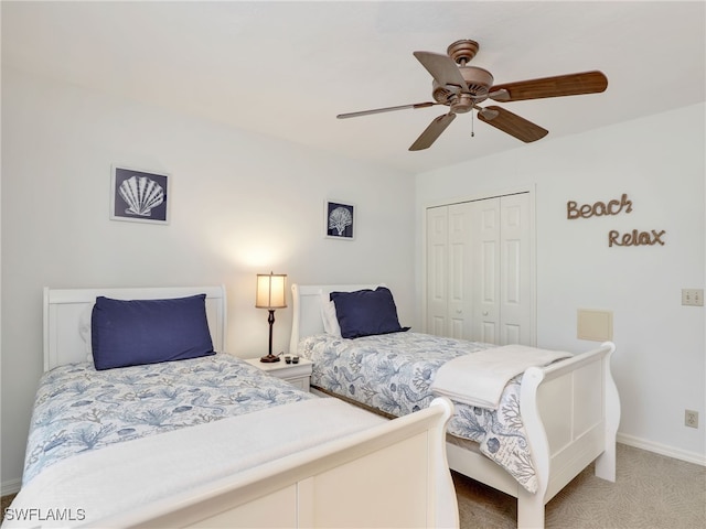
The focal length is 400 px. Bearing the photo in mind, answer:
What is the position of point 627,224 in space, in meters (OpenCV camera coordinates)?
(2.06, -0.30, 2.97)

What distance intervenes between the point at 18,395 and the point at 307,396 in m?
1.82

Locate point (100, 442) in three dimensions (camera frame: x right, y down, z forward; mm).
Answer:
(-771, 545, 1211)

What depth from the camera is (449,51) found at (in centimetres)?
199

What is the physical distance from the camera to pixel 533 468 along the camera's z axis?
1753 mm

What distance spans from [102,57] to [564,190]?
133 inches

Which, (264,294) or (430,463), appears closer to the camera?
(430,463)

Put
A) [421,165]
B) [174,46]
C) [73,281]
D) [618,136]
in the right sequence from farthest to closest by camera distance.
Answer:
[421,165], [618,136], [73,281], [174,46]

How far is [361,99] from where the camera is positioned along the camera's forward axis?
2.58 m

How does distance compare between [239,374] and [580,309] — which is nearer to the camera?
[239,374]

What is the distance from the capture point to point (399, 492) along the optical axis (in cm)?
118

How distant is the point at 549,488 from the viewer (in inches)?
74.2

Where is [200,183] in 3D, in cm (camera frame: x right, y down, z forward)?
(-113, -60, 294)

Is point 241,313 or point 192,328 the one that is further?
point 241,313

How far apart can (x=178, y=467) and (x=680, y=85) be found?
3.23 m

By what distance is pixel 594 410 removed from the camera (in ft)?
7.52

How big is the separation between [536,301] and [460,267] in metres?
0.84

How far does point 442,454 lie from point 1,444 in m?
2.47

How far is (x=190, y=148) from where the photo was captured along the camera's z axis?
2900mm

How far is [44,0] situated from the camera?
1.69 m

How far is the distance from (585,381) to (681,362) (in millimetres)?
1071

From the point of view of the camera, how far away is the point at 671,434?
2.74 meters

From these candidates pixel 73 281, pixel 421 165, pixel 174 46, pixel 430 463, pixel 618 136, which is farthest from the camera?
pixel 421 165
